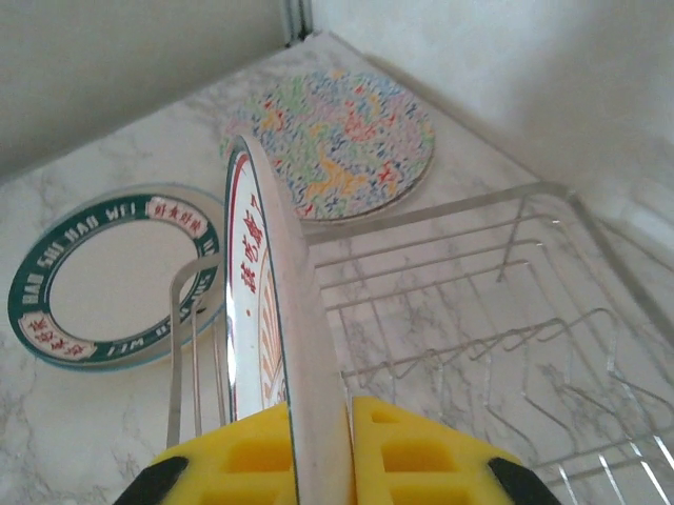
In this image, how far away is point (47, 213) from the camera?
48.2 cm

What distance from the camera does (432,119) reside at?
52.0 cm

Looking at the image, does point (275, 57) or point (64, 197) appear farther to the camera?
point (275, 57)

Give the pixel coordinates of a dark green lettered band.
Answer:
(43,283)

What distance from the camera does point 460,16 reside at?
429 millimetres

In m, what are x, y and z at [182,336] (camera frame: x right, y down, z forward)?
(-0.126, 0.065, 0.337)

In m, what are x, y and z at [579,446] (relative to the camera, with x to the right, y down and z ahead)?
(0.187, 0.147, 0.316)

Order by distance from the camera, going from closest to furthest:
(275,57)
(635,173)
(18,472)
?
(18,472) < (635,173) < (275,57)

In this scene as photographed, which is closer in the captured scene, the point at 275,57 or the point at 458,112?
the point at 458,112

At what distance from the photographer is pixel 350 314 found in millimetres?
388

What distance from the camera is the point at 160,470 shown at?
0.06 meters

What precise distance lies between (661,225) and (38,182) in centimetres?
68.5

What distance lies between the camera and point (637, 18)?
0.990 ft

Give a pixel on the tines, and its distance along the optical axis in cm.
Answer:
[550, 324], 36.3 cm

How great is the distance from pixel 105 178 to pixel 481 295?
457 mm

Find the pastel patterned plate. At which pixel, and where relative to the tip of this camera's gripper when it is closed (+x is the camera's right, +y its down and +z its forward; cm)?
[337,142], offset (0.0, -17.2, 40.4)

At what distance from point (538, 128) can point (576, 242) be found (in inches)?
4.84

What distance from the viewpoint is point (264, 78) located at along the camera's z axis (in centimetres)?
59.5

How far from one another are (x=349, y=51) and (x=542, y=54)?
1.042 feet

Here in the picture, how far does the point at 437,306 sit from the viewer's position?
1.266ft
